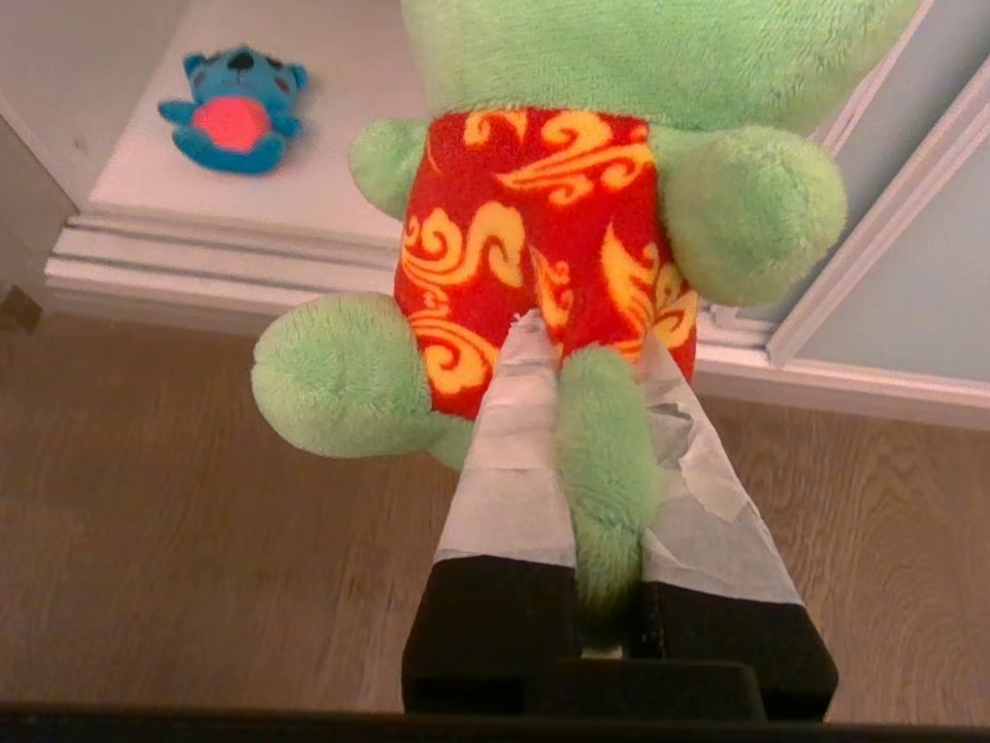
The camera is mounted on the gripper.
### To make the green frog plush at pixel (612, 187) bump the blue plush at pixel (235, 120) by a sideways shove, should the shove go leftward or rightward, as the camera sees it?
leftward

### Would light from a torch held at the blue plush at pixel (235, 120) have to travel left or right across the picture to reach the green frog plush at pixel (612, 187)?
right

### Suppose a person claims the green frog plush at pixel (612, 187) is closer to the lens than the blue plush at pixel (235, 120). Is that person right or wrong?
right

